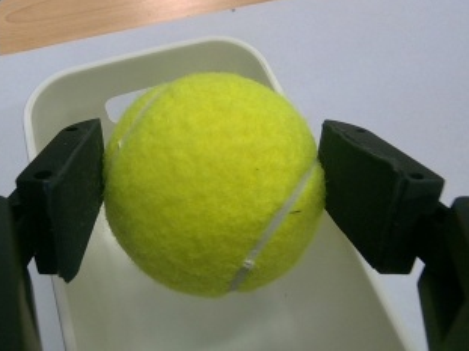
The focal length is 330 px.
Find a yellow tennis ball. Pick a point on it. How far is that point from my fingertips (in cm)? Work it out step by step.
Where the fingertips would meet: at (204, 156), depth ≈ 10.8 cm
Yellow tennis ball: at (213, 183), depth ≈ 8.6 cm
Ahead = object depth - fingertip depth = 8.6 - 10.8 = -2.2 cm
Right of the fingertips ≈ 0.1 cm
Down from the fingertips ≈ 0.8 cm
Straight-line distance = √(ahead² + right² + down²) = √((-2.2)² + 0.1² + 0.8²) = 2.3 cm
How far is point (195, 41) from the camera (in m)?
0.14
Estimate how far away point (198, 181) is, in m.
0.09
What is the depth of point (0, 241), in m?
0.06
